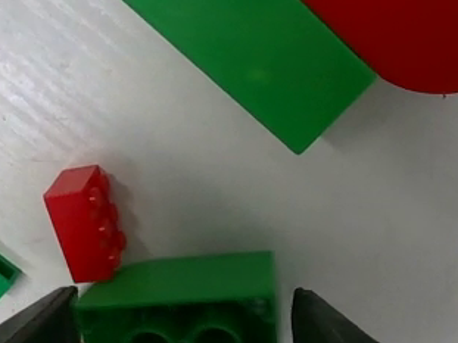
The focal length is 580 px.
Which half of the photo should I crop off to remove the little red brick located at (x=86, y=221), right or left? left
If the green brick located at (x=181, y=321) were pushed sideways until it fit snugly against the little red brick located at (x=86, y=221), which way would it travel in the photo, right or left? left
